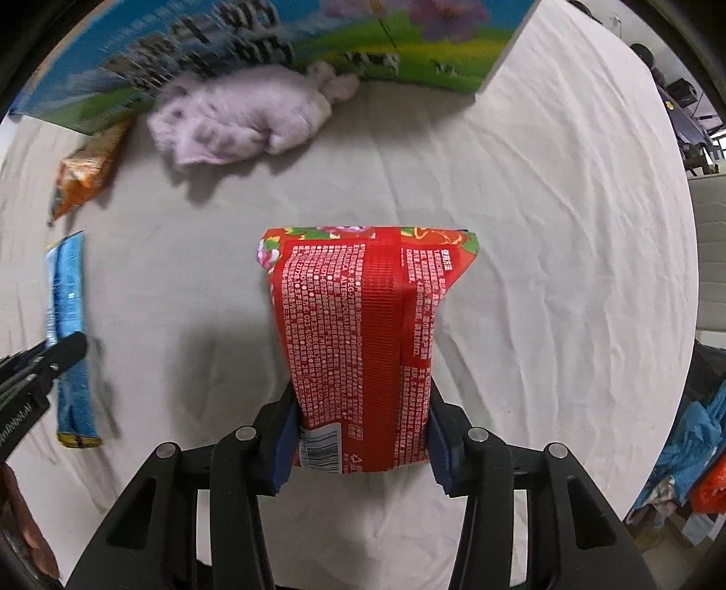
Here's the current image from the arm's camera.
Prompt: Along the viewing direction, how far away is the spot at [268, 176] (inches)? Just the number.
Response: 5.5

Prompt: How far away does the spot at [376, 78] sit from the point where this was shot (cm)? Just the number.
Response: 13.9

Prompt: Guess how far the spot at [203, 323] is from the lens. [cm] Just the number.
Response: 14.1

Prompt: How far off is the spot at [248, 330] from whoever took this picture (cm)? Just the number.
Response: 14.0

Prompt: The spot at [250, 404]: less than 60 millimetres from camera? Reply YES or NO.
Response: NO

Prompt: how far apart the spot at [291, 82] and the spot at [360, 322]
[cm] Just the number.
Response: 13.4

